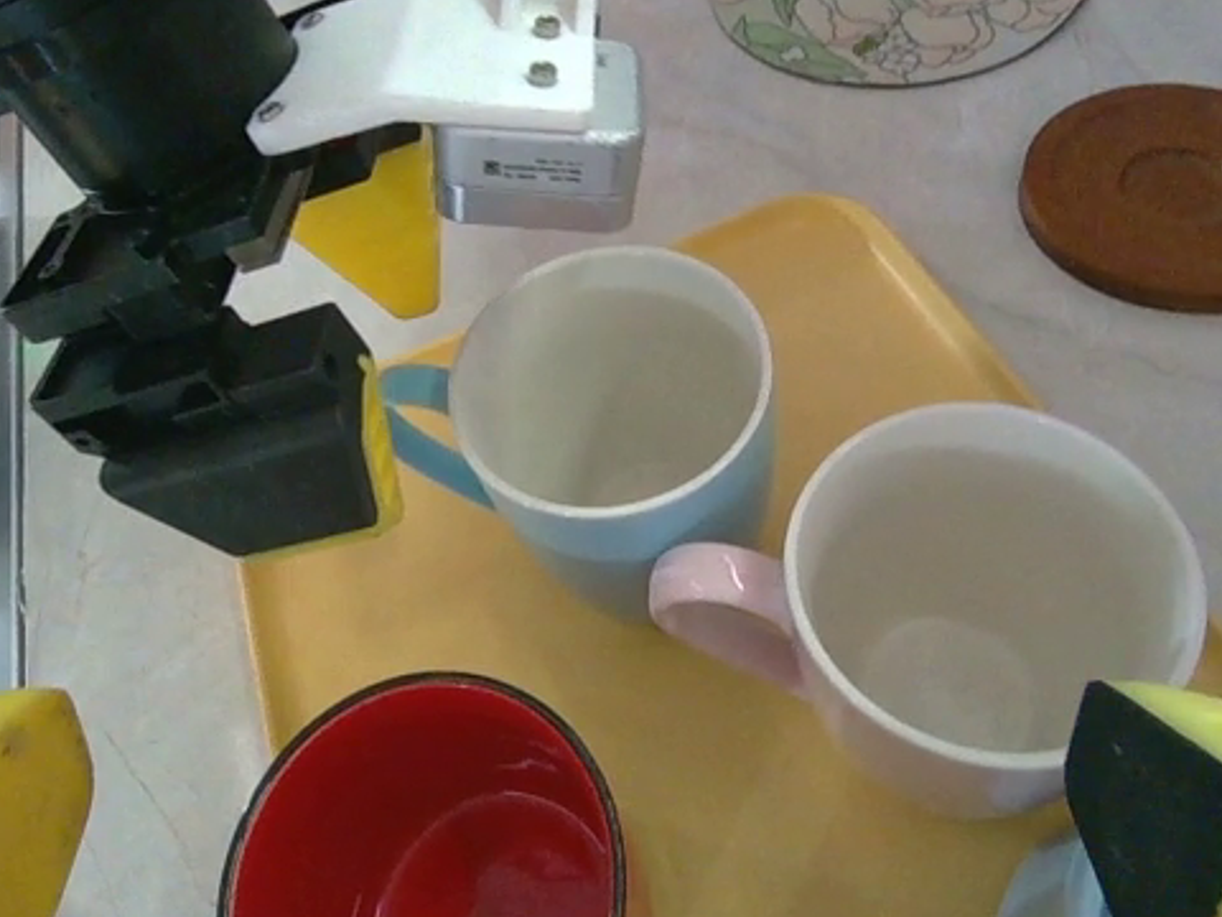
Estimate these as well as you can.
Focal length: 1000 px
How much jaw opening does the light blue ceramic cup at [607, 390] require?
8.1 cm.
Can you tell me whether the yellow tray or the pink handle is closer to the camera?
The pink handle.
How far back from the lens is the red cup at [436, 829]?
28.3 cm.
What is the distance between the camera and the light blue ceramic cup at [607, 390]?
31.4 cm.
